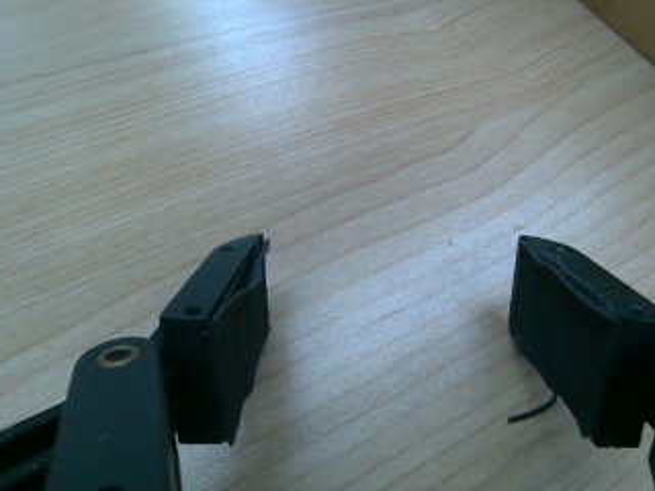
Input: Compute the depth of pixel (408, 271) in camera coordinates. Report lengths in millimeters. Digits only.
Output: 113
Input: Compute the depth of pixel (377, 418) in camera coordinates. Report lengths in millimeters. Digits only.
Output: 96
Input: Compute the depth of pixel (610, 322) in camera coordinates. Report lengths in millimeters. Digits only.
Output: 62
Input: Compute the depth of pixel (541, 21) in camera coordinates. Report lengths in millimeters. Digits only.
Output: 161
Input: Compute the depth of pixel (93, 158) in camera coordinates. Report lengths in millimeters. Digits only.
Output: 137
